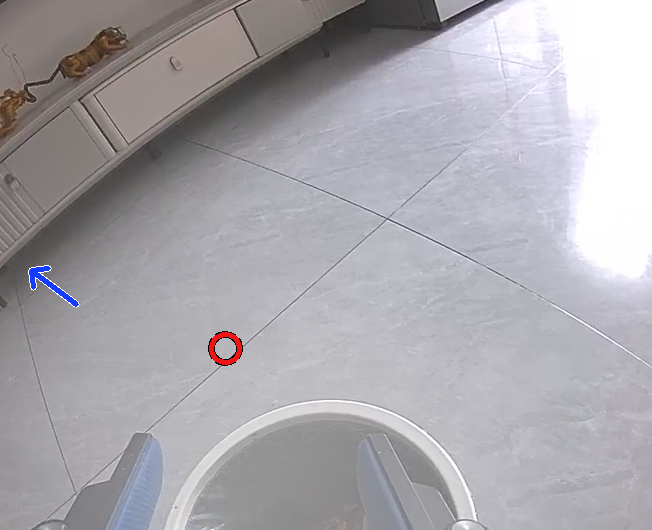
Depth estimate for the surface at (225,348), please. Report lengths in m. 0.80
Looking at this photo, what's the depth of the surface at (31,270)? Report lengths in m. 1.31
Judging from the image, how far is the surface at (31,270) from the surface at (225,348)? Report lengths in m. 0.95
